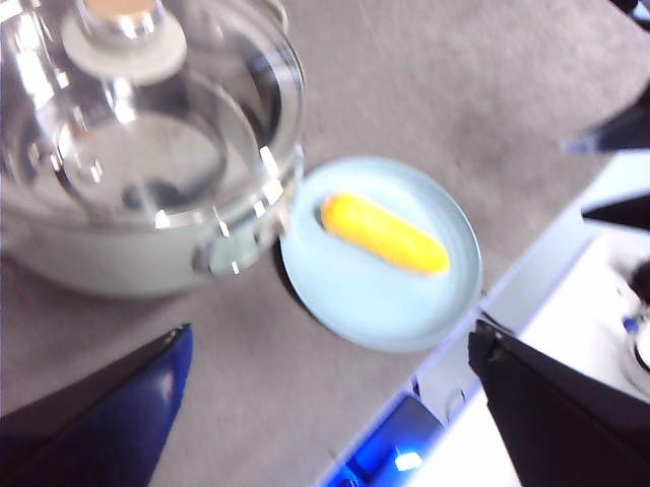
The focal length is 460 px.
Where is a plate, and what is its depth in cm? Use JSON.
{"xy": [382, 306], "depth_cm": 42.5}
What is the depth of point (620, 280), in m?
0.52
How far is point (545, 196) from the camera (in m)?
0.54
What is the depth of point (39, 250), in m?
0.29
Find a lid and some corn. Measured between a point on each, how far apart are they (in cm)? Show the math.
Lid: pixel (152, 112), depth ≈ 41.6 cm
Corn: pixel (348, 215), depth ≈ 42.1 cm
Offset across the image ≈ 19.9 cm
Depth offset = 42.1 - 41.6 = 0.5 cm
Straight-line distance = √(offset across the image² + depth offset²) = √(19.9² + 0.5²) = 19.9 cm
